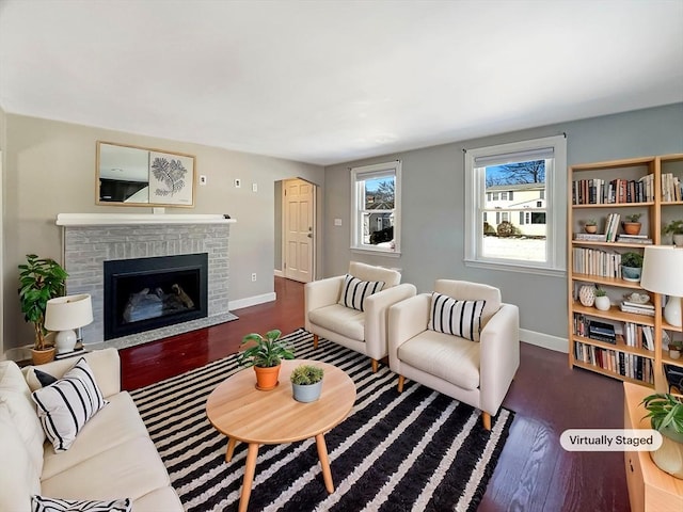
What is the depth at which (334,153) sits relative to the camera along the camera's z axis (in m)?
4.67

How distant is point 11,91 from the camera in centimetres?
247

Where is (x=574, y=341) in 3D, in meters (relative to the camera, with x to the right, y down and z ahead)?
(2.17, 0.80, 2.94)

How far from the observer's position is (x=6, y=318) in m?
3.06

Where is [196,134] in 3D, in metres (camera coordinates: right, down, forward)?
(-1.70, -1.42, 3.71)

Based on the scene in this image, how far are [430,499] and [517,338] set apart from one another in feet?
4.64

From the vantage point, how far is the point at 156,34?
1716mm

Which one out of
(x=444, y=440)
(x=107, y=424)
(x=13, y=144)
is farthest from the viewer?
(x=13, y=144)

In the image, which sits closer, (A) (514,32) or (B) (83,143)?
(A) (514,32)

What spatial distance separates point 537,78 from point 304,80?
1.64m

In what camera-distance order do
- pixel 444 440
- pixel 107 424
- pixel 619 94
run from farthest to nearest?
pixel 619 94, pixel 444 440, pixel 107 424

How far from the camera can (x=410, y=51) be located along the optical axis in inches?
74.5

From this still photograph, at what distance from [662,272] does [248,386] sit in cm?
237

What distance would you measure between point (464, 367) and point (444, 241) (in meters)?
2.34

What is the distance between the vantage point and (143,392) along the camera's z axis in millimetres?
2477

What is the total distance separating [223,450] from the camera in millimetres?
1838

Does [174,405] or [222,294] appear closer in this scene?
[174,405]

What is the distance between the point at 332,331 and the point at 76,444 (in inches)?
78.0

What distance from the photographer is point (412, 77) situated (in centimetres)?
222

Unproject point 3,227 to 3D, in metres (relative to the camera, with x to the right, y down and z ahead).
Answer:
(-3.14, -0.26, 2.94)

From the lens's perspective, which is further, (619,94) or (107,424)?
(619,94)

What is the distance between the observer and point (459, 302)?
8.52ft

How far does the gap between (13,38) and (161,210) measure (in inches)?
90.2
